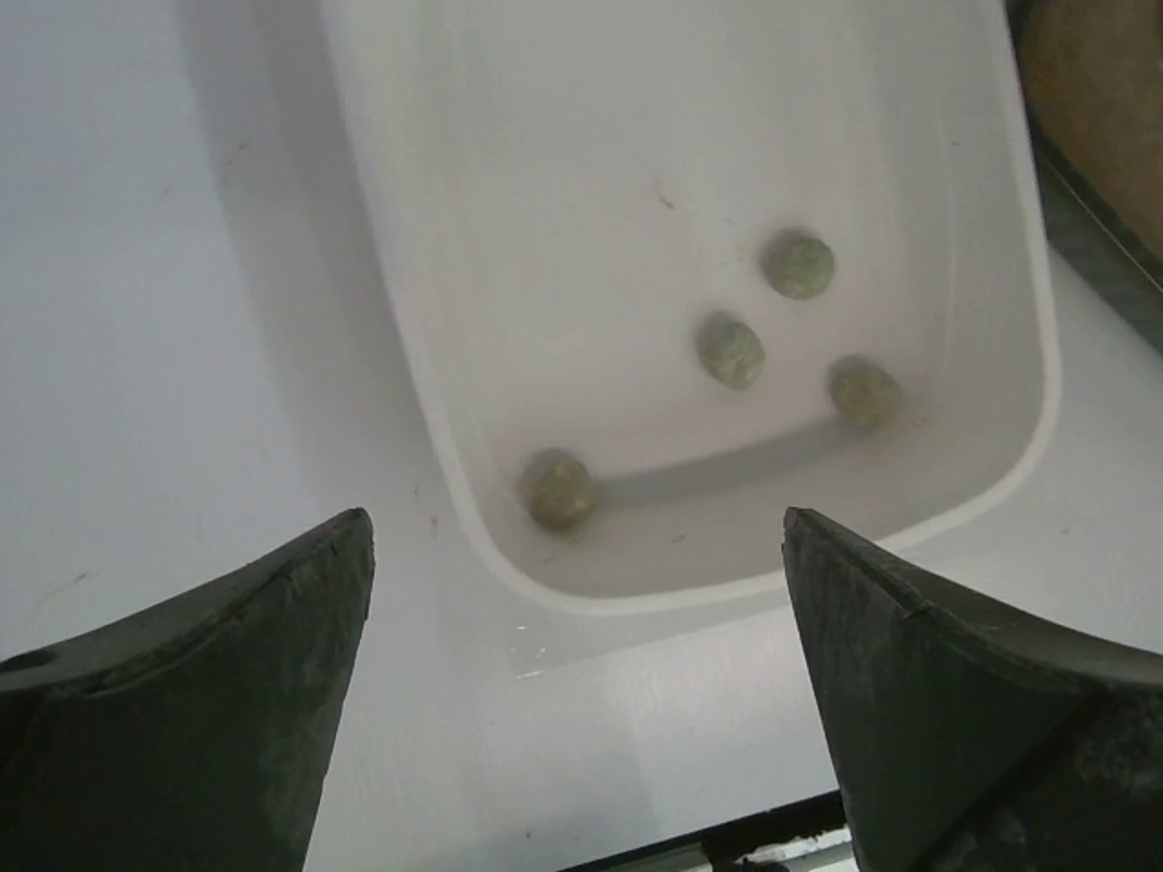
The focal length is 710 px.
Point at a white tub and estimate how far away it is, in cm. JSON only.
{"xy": [584, 171], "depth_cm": 36.2}
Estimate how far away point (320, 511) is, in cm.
36.0
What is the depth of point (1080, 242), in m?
0.346
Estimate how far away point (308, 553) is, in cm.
11.6
